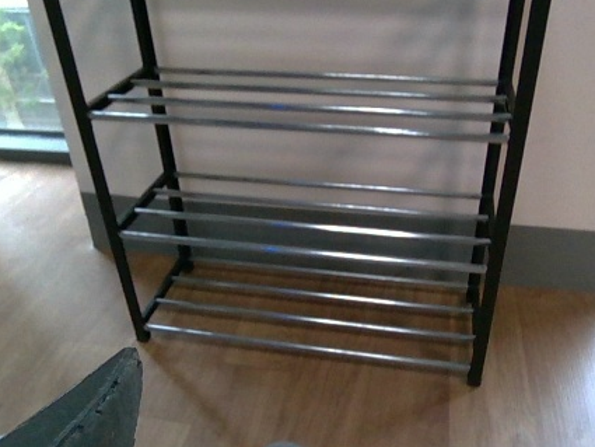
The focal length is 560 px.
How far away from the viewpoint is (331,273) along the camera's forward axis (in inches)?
37.20

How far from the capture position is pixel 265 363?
2.654 feet

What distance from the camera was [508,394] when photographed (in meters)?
0.736

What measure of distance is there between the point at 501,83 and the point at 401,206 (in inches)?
11.43

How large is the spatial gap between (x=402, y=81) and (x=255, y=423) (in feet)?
1.636

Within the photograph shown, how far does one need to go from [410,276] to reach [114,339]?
493mm

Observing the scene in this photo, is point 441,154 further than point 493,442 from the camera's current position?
Yes

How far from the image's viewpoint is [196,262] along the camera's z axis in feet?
3.346

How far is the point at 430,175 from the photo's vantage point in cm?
88.7

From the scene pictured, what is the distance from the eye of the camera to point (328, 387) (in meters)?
0.766

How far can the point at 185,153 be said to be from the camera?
3.218ft

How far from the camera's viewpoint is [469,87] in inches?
29.65

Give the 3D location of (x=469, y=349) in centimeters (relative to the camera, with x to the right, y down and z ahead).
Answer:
(25.7, 18.8, 81.4)

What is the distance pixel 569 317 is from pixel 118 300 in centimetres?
74.2

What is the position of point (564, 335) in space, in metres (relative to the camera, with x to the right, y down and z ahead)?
(0.408, 0.171, 0.822)

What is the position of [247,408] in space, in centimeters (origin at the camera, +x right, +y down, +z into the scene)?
(-6.7, 24.8, 74.3)

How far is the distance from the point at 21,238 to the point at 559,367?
1012 mm

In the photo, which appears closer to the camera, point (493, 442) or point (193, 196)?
point (493, 442)

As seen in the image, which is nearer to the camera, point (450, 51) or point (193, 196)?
point (450, 51)

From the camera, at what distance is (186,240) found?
0.953 metres

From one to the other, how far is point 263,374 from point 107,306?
32.0cm
